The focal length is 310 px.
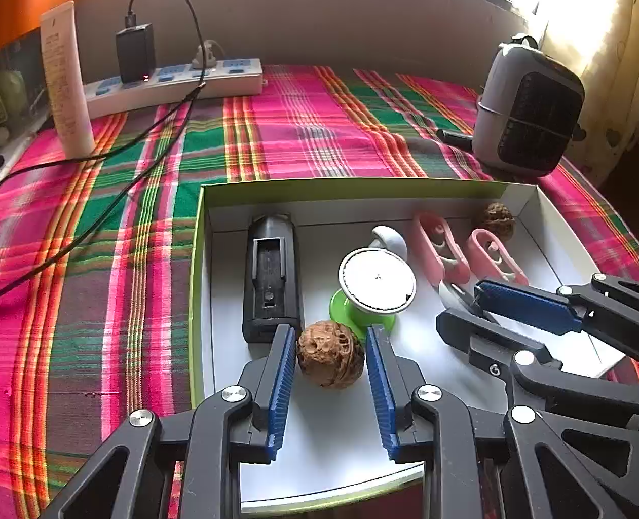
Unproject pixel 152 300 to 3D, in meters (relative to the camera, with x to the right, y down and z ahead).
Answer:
(-0.086, 0.022, 0.145)

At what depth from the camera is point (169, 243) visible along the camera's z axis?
6.61 inches

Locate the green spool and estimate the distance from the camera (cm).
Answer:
[375, 285], 12.7 cm

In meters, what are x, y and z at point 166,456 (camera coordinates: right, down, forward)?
(-0.041, 0.052, 0.063)

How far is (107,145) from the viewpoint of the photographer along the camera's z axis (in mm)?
233

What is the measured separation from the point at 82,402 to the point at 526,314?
21.7 centimetres

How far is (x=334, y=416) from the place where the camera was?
0.121m

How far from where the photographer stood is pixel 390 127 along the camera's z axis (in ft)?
0.973

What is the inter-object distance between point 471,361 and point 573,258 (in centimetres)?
14.2

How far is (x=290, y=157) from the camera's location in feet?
0.767

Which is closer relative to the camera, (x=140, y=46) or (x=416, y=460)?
(x=416, y=460)

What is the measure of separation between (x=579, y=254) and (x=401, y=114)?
0.245 metres

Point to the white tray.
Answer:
(208, 234)

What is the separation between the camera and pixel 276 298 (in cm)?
13.1

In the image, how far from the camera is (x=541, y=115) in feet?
0.704

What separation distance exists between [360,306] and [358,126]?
0.730 feet

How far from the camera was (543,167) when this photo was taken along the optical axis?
0.849 ft

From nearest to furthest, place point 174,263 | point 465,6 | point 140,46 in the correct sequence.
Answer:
point 174,263, point 140,46, point 465,6

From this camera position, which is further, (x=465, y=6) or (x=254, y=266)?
(x=465, y=6)
